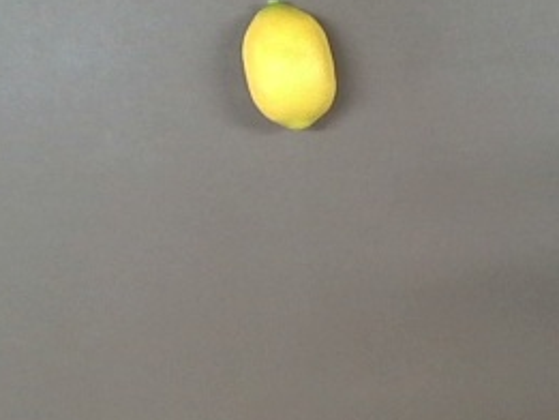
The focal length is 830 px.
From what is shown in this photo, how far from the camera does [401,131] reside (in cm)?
62.3

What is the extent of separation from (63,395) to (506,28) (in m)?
0.45

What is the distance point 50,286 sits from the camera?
0.65 metres

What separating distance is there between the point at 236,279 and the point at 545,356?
0.25 m

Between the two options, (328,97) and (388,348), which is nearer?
(328,97)

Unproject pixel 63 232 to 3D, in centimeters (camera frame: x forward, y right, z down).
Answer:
(64.5, -16.7, 1.7)

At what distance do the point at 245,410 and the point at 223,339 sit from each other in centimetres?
6.0

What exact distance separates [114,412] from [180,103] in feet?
0.82

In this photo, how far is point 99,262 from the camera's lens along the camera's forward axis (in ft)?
2.12

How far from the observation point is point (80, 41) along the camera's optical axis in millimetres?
621

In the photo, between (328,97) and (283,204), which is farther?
(283,204)

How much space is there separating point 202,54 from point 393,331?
0.26 meters

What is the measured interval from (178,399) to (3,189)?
214 millimetres

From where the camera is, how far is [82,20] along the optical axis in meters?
0.62

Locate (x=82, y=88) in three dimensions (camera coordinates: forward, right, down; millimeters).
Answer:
(626, -148, -91)

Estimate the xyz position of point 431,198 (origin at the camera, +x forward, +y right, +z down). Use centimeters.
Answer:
(63.0, 11.6, -0.9)

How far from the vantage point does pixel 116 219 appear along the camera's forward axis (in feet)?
2.10

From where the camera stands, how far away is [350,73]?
617mm

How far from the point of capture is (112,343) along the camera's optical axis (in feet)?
2.16

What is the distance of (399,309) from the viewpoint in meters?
0.64
